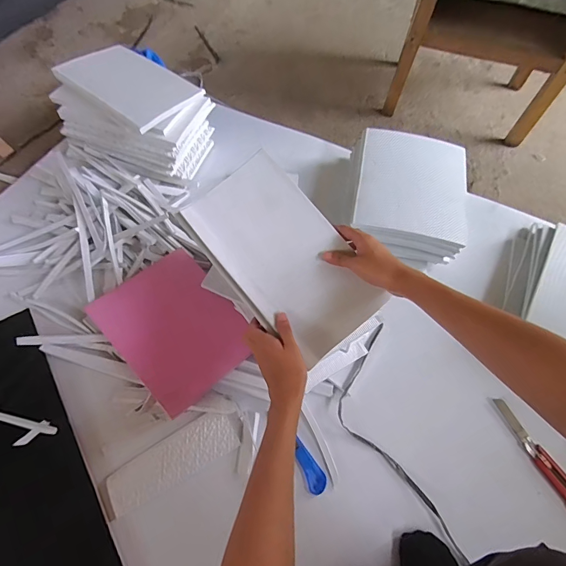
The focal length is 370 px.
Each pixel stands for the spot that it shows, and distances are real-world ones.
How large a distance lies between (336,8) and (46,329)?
1.563 meters

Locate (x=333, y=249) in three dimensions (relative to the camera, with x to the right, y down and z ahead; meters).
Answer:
(0.069, -0.046, 0.500)

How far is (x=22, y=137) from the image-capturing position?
40.91 inches

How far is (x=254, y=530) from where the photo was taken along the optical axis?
30.6 cm

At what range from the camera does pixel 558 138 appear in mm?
1108

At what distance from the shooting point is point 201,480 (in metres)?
0.579

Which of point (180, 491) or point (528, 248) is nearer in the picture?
point (180, 491)

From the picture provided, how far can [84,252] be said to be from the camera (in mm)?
723

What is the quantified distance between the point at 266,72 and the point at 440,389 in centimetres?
112.2

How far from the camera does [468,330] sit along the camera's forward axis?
0.358m

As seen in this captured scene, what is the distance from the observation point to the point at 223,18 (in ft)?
4.559

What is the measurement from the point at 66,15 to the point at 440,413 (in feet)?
5.789

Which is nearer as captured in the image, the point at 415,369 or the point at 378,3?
the point at 415,369

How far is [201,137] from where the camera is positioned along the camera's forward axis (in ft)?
2.935

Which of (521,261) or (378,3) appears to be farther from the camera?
(378,3)

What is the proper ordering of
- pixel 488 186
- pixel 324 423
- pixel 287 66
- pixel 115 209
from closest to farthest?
pixel 324 423
pixel 115 209
pixel 488 186
pixel 287 66

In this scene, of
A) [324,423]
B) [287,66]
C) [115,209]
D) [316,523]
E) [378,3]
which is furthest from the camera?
[378,3]

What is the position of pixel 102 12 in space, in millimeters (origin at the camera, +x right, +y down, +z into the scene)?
(-677, -1017, 1380)

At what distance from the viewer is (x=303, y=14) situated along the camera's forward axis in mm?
1459

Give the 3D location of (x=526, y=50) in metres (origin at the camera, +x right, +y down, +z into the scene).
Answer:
(0.604, -0.577, 0.911)

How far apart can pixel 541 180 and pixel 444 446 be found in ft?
2.622

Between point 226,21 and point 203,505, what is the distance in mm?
1564

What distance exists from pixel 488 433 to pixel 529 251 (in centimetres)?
39.2
